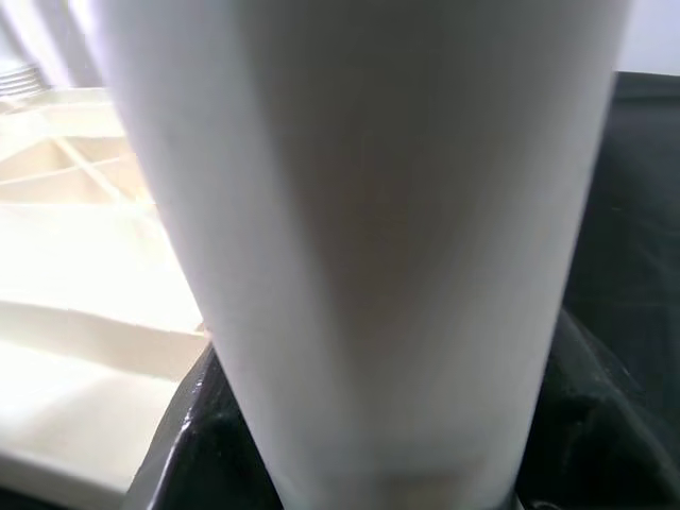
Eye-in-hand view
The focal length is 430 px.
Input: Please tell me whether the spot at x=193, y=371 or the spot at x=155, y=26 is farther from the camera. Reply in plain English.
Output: The spot at x=193, y=371 is more distant.
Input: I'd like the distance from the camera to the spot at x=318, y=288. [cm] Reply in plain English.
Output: 5.2 centimeters or so.
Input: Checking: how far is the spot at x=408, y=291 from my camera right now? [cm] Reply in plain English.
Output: Somewhere near 5.2 centimeters.
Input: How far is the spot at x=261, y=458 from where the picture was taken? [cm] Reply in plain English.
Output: That's 6.1 centimeters.
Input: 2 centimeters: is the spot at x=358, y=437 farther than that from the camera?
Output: yep
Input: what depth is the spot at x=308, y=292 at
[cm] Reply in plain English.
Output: The spot at x=308, y=292 sits about 5.2 centimeters away.
